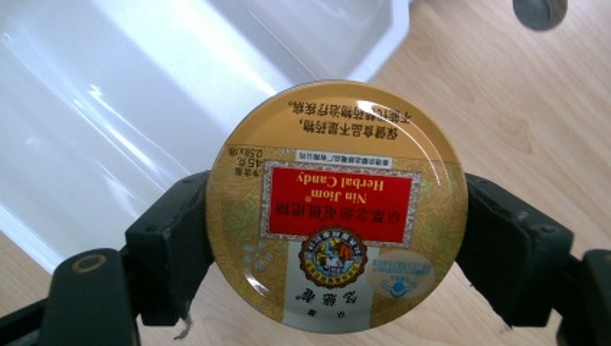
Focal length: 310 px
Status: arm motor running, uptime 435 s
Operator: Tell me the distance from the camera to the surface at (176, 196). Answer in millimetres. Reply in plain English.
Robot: I'd estimate 80 mm.
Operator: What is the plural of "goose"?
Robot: The plural of "goose" is "geese".
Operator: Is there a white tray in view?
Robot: Yes, there is a white tray in view.
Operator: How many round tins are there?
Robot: There is one round tin.
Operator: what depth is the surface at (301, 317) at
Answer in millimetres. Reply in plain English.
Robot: About 85 mm from the camera.
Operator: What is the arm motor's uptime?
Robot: 435 s
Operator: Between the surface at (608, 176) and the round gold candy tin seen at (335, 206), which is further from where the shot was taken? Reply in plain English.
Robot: The surface at (608, 176) lies farther out.
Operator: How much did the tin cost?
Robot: I can't tell the tin's price from the photo.
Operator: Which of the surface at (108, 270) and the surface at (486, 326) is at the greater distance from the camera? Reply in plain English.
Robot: The farther one is the surface at (486, 326).
